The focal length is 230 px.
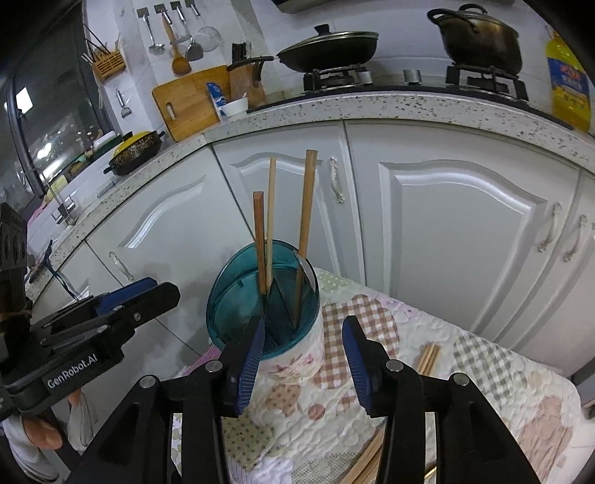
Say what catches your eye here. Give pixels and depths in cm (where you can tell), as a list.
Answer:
- patchwork tablecloth (486, 366)
- teal utensil holder (256, 299): 26.9 cm

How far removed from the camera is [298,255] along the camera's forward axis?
0.22 m

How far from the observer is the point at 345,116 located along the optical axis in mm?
318

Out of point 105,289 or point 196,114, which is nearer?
point 105,289

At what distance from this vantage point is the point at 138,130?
2.478ft

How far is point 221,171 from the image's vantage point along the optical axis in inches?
26.35

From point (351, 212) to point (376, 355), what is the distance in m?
0.45

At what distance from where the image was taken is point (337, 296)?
13.45 inches

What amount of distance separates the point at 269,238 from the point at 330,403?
20.3 cm

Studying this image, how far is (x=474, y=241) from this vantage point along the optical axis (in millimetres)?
344

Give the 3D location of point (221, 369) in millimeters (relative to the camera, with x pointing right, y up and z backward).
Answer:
(-30, -40, -77)

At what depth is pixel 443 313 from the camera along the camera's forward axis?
526mm

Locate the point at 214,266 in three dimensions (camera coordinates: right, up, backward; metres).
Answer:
(-0.296, -0.007, -0.759)

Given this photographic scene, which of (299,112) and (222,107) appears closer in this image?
(299,112)

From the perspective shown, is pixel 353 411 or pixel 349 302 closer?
pixel 353 411

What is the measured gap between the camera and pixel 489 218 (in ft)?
0.97

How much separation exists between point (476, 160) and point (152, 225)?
2.449 feet

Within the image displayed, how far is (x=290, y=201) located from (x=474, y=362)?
0.55 meters
